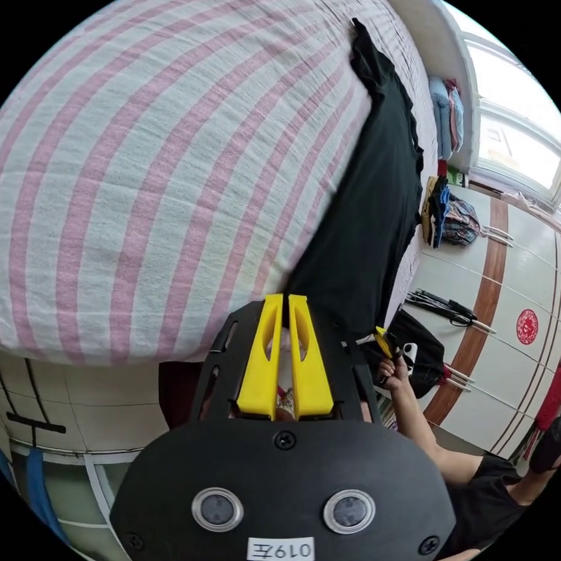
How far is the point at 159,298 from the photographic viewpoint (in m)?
0.12

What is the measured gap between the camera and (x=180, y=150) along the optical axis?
10.4 centimetres

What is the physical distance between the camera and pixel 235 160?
13.8cm

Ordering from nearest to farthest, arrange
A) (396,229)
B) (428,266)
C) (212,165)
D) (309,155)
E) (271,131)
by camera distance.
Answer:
(212,165) < (271,131) < (309,155) < (396,229) < (428,266)

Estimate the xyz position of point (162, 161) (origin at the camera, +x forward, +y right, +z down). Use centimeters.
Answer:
(9.8, -7.9, -8.3)

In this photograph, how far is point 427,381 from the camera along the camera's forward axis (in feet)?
4.45

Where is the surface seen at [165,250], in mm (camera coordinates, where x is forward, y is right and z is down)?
(118, -82, -23)

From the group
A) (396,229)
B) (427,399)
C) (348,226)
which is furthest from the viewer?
(427,399)

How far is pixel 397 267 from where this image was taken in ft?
2.03

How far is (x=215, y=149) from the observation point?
123 mm

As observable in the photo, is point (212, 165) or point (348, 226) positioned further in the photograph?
point (348, 226)

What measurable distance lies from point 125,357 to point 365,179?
0.41m

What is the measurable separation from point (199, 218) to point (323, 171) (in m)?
0.18

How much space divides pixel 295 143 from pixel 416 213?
0.82m

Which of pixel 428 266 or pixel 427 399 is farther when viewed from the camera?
pixel 428 266

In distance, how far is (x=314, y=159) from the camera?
0.20 metres

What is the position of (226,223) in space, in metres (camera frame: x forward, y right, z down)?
(0.149, -0.045, -0.048)

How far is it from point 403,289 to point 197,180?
1190mm

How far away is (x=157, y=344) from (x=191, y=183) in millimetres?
134

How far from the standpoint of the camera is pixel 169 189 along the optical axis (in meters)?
0.11

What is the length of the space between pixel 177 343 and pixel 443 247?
265.0 centimetres

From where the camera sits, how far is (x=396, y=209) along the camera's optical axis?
1.487 ft

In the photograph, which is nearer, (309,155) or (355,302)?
(309,155)
